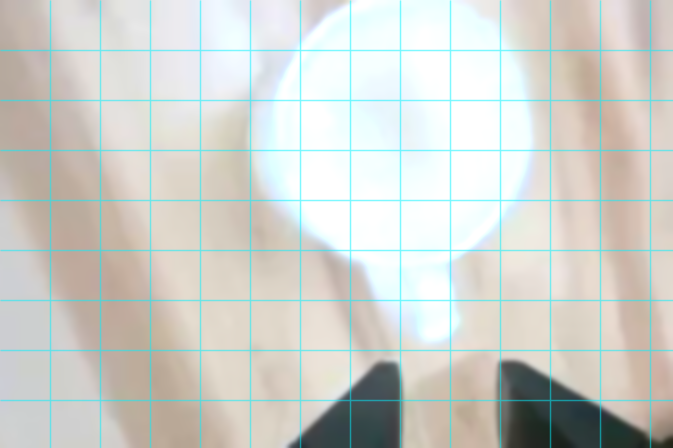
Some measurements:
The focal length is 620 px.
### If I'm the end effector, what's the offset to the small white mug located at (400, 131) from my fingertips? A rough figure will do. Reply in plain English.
Looks like 0 inches to the left, 1 inch up and 8 inches forward.

